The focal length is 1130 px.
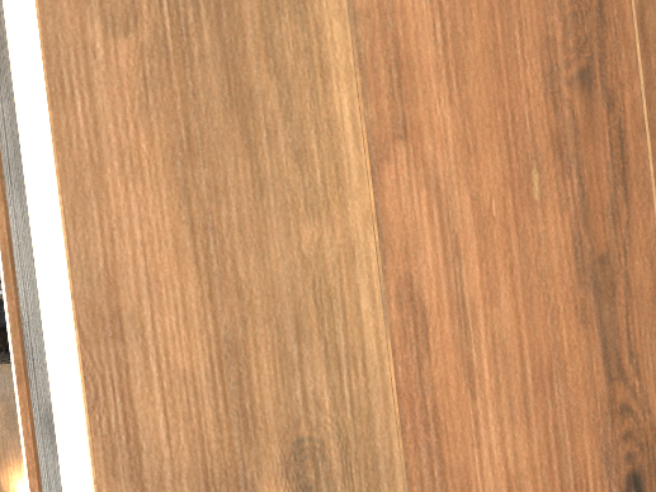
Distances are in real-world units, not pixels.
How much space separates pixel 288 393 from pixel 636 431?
0.37 metres

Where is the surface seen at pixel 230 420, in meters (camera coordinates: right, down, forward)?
(-0.10, 0.17, 1.13)

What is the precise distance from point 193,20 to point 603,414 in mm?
579

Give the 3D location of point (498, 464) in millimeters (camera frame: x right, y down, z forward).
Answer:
(175, 226, 1149)

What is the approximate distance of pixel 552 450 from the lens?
1152 mm

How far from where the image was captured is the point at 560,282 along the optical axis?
1.16 metres

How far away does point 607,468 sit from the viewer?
1158 mm

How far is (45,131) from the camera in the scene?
1.14 m

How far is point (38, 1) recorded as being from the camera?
1.12m

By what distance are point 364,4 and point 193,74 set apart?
0.19 meters

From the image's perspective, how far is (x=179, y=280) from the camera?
1.13 metres

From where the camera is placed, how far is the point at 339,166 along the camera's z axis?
114cm

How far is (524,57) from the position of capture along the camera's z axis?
116 centimetres

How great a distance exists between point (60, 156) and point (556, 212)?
50 cm

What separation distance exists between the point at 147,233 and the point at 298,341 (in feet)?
0.60

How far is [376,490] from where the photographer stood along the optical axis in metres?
1.14

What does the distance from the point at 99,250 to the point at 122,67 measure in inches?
7.0

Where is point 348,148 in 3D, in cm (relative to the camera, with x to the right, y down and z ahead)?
(2, -10, 114)
